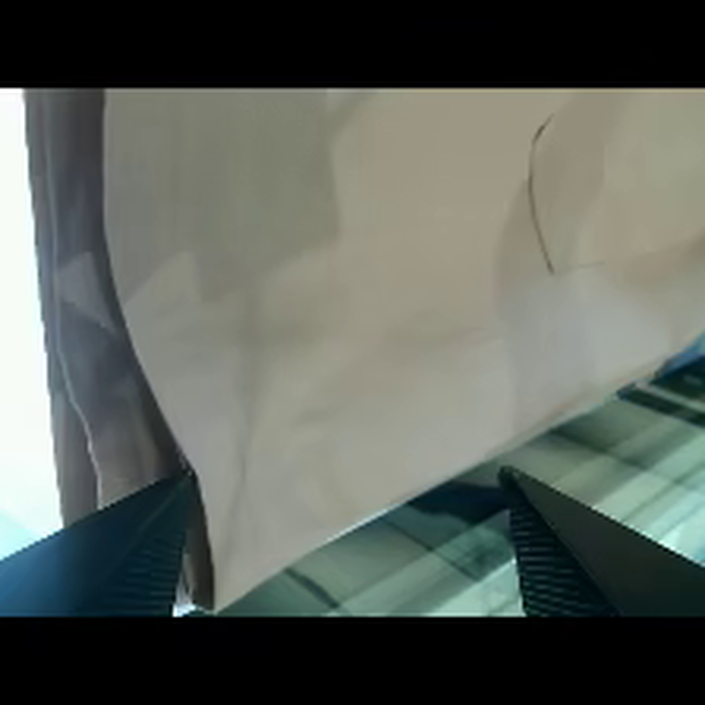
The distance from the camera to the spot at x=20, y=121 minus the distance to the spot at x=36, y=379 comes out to -1.0 inches.
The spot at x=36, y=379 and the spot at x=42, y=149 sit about 2.1 inches from each other.
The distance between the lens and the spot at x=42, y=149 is 5.9 inches.
